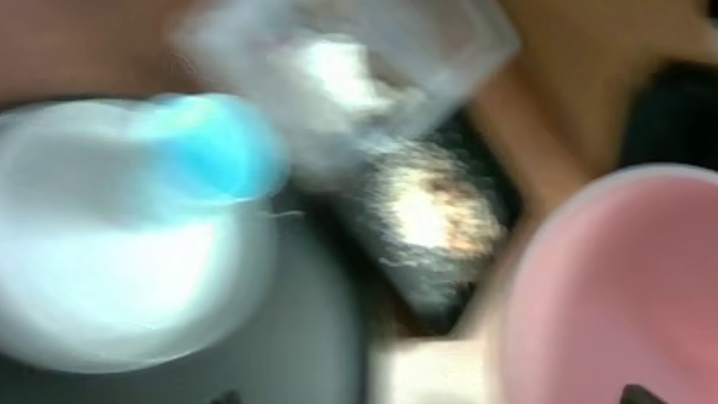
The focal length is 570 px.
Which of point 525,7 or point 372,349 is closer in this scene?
point 372,349

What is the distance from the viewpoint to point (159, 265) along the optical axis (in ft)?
1.391

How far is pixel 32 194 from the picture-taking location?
1.287 feet

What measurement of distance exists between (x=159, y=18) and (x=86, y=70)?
0.297 ft

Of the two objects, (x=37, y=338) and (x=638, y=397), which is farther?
(x=37, y=338)

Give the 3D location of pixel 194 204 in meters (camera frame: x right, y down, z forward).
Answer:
(-0.102, 0.002, 0.374)

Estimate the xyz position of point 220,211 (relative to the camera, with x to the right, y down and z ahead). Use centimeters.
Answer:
(-10.8, 0.8, 46.9)

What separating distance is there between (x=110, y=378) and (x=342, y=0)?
0.472 m

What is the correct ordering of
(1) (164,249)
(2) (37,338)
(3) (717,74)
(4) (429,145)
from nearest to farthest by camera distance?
(3) (717,74) < (2) (37,338) < (1) (164,249) < (4) (429,145)

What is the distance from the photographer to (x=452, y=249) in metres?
0.626

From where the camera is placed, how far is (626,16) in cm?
78.2

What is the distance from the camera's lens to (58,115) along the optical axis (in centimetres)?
41.0

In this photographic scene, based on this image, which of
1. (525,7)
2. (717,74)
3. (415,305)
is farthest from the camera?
(525,7)

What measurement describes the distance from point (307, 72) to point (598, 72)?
0.546 m

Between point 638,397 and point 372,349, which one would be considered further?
point 372,349

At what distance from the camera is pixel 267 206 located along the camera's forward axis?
1.641 feet

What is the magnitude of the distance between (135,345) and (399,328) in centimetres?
24.0

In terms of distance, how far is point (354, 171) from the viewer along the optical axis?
1.873 feet

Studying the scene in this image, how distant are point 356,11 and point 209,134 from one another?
0.352m

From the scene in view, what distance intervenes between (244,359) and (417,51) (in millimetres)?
456

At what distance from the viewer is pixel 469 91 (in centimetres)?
78.0

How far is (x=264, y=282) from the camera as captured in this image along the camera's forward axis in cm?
47.1

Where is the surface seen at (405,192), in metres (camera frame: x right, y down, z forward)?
(0.052, -0.010, 0.614)
